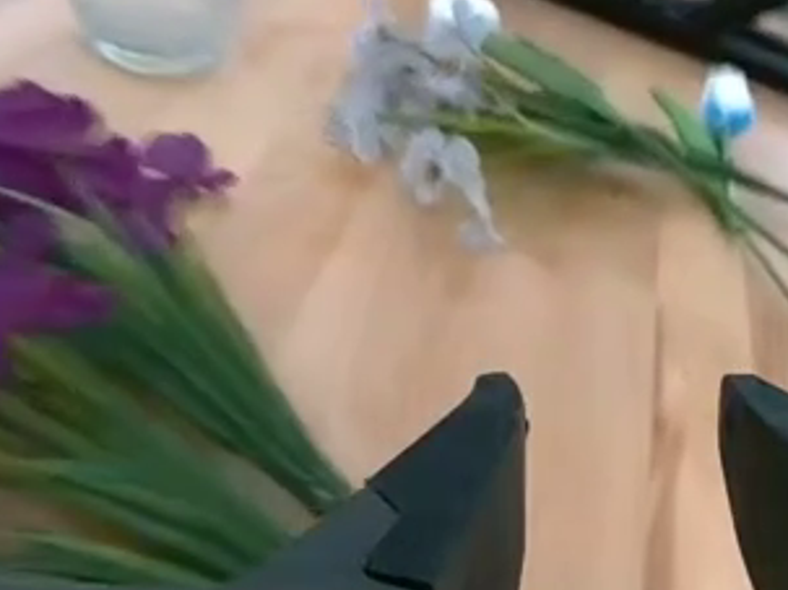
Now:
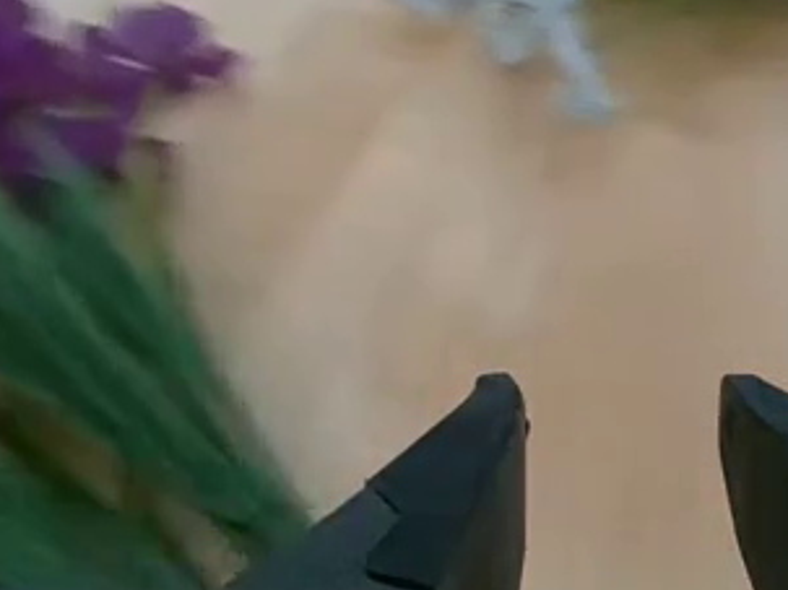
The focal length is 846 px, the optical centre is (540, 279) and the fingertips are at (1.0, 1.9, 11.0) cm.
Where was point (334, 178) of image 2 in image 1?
[308, 274]
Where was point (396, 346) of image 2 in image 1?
[370, 392]
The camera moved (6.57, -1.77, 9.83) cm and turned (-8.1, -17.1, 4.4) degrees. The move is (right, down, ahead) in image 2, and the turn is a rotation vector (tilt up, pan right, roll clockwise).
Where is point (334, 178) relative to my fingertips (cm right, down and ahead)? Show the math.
In image 1: (308, 274)
Lens distortion: small
With the camera's turn undone = (308, 274) rotated by (8.1, 17.1, -4.4) degrees = (561, 163)
Parallax in x = 561 - 334 = 227 px
Pixels from centre = 561 - 540 = 21 px
Depth = (focal length × move right - pixels from centre × move ahead) / parallax = (846 × 6.57 - 21 × 9.83) / 227 = (5558.22 - 206.43) / 227 = 5351.79 / 227 = 23.6 cm
Right of the camera = (x - centre x) × depth / focal length = (334 - 540) × 23.6 / 846 = -5.7 cm
Down from the camera = (y - centre y) × depth / focal length = (178 - 279) × 23.6 / 846 = -2.8 cm
Offset = (right, down, depth) - fingertips = (-5.7, -2.8, 23.6) - (1.0, 1.9, 11.0) = (-6.7, -4.7, 12.6) cm
Between the fingers? no
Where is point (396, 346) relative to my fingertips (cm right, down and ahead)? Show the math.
In image 1: (370, 392)
Lens distortion: small
With the camera's turn undone = (370, 392) rotated by (8.1, 17.1, -4.4) degrees = (630, 273)
Parallax in x = 630 - 396 = 234 px
Pixels from centre = 630 - 540 = 90 px
Depth = (focal length × move right - pixels from centre × move ahead) / parallax = (846 × 6.57 - 90 × 9.83) / 234 = (5558.22 - 884.7) / 234 = 4673.52 / 234 = 20.0 cm
Right of the camera = (x - centre x) × depth / focal length = (396 - 540) × 20.0 / 846 = -3.4 cm
Down from the camera = (y - centre y) × depth / focal length = (346 - 279) × 20.0 / 846 = 1.6 cm
Offset = (right, down, depth) - fingertips = (-3.4, 1.6, 20.0) - (1.0, 1.9, 11.0) = (-4.4, -0.3, 9.0) cm
Between the fingers? no
